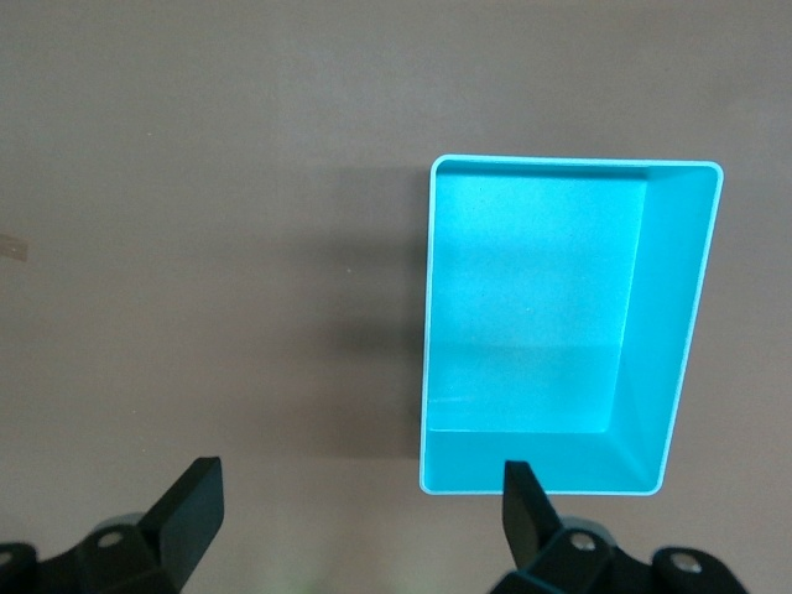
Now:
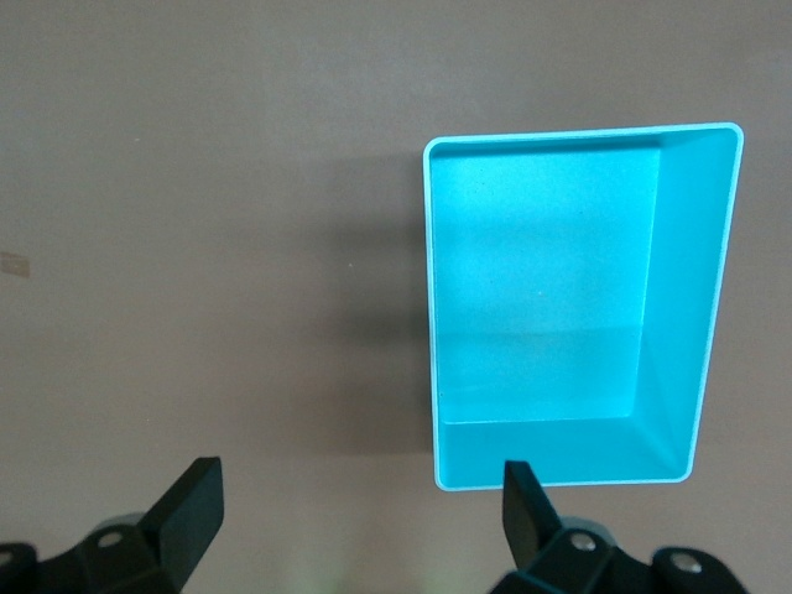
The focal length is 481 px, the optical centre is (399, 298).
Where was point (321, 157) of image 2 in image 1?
[328, 165]
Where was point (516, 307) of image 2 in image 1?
[505, 321]
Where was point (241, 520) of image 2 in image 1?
hidden
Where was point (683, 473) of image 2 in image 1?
[654, 487]
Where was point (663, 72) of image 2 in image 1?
[654, 110]
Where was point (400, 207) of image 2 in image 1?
[401, 218]
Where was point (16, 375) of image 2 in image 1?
[2, 360]
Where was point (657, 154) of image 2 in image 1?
[644, 185]
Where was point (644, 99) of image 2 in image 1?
[635, 134]
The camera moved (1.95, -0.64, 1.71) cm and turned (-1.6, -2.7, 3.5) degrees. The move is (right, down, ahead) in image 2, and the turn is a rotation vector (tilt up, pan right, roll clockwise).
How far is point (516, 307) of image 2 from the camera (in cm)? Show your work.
In image 1: (505, 321)
Lens distortion: small
Without the rotation = (505, 321) rotated by (1.6, 2.7, -3.5) degrees = (530, 300)
Disparity in x = 530 - 516 = 14 px
Pixels from centre = 530 - 399 = 131 px
Depth = (focal length × move right - pixels from centre × move ahead) / disparity = (481 × 1.95 - 131 × 1.71) / 14 = (937.95 - 224.01) / 14 = 713.94 / 14 = 51.0 cm
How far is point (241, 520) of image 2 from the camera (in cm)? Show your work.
In image 1: hidden, so can't triangulate
Depth ≈ 59.1 cm
